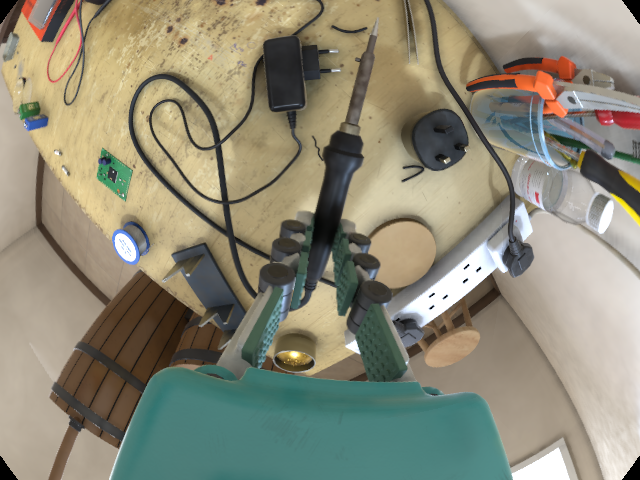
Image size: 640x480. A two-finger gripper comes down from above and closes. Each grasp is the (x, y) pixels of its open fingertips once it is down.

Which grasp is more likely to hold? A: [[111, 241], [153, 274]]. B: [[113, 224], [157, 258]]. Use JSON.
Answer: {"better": "B", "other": "slips"}

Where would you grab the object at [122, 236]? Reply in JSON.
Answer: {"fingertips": [[120, 218], [148, 261]]}

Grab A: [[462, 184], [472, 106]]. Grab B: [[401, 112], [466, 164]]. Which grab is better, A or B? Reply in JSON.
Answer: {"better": "B", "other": "slips"}

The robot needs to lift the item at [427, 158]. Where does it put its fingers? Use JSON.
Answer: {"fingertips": [[431, 180], [440, 96]]}

